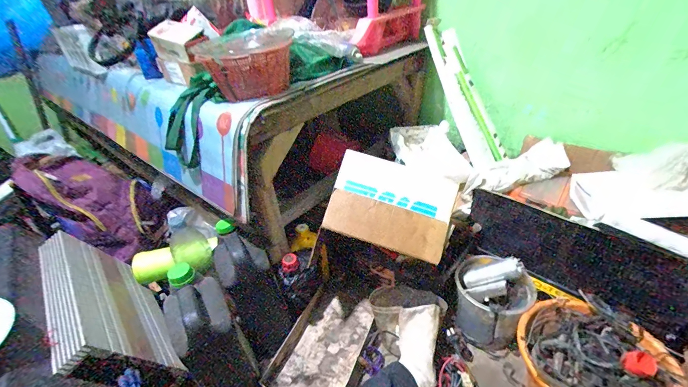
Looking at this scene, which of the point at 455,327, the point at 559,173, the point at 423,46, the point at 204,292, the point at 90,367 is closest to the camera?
the point at 90,367

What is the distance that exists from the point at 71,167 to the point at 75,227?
212mm

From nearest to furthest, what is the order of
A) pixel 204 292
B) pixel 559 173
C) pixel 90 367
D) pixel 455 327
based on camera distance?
pixel 90 367
pixel 204 292
pixel 455 327
pixel 559 173

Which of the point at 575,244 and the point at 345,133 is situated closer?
the point at 575,244

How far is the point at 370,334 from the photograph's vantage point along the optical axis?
780 mm

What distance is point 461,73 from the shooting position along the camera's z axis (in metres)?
0.912

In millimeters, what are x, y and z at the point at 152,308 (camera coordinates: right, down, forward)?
(-522, 312, 846)

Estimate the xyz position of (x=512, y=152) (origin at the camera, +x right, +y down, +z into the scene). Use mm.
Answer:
(554, -134, 1025)

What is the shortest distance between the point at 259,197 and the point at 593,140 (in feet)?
2.986

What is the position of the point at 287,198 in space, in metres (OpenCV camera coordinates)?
(-0.148, 0.013, 0.819)

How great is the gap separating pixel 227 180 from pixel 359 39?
0.492 m

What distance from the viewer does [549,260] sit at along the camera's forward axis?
2.335ft

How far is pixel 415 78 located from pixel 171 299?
92.0 centimetres

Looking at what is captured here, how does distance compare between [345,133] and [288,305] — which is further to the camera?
[345,133]

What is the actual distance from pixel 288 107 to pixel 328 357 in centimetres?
62.5

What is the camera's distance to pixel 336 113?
2.756 ft

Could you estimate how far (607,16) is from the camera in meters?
0.750

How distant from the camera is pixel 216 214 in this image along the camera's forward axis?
3.213 feet

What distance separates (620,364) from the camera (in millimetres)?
542

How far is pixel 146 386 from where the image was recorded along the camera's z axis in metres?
0.561

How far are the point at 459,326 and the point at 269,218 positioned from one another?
0.541 m

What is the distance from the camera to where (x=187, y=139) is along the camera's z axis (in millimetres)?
744

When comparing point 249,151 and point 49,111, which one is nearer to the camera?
point 249,151
